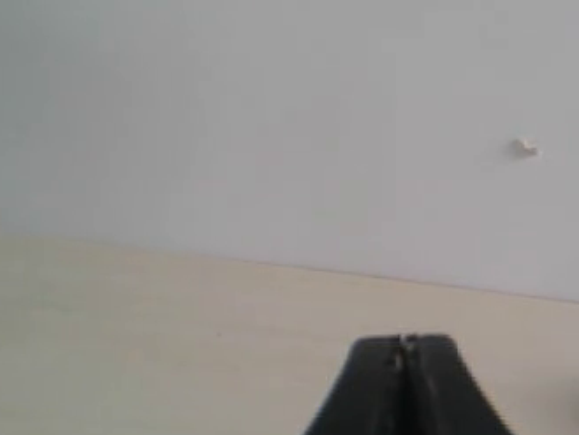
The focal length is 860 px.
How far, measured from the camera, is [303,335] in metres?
0.577

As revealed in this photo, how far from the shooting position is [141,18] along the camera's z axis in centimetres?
60.0

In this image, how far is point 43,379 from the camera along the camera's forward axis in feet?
1.638

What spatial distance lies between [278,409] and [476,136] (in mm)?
255

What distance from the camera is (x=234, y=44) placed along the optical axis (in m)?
0.605

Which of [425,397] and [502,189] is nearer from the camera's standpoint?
[425,397]

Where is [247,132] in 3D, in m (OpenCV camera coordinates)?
(-0.030, -0.061, 0.631)

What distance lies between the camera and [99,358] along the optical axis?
0.523 meters

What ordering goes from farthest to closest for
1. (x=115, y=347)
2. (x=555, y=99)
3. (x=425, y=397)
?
(x=555, y=99) → (x=115, y=347) → (x=425, y=397)

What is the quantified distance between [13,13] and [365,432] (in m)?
0.570

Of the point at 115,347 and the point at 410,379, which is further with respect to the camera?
the point at 115,347

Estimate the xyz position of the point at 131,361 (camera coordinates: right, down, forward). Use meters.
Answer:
(-0.090, 0.083, 0.523)

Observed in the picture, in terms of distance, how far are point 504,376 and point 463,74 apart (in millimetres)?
212

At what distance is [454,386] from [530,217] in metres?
0.580

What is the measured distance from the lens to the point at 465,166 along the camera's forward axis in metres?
0.637

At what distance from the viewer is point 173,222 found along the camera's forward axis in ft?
2.169

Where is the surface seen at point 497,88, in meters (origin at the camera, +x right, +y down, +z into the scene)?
(0.150, -0.093, 0.612)

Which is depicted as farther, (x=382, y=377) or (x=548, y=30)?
(x=548, y=30)

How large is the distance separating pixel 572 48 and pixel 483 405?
555 mm

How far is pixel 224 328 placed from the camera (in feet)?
1.878

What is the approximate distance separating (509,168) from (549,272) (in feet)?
0.318

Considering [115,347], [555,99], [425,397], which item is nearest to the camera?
[425,397]

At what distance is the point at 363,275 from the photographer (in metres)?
0.674
